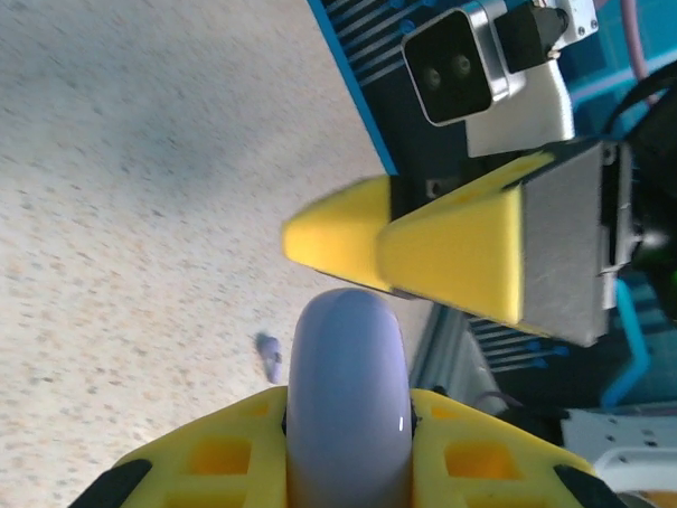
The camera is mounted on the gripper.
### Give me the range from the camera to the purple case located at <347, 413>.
6.4 cm

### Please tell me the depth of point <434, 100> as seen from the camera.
19.4 cm

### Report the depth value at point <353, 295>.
7.7 cm

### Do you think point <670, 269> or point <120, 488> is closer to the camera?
point <120, 488>

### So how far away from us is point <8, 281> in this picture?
19.7 cm

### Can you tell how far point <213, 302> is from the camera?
29.2 cm

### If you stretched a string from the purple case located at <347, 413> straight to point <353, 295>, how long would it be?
2.1 cm

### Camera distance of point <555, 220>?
11.8 cm

